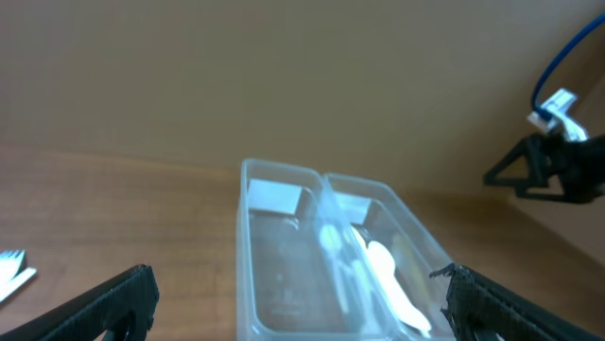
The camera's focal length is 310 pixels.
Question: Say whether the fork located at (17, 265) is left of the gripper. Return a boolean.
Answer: True

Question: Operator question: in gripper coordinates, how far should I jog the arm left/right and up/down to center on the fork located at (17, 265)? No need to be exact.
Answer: It's 30 centimetres to the left and 16 centimetres down.

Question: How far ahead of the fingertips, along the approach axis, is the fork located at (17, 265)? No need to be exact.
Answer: 17 centimetres or so.

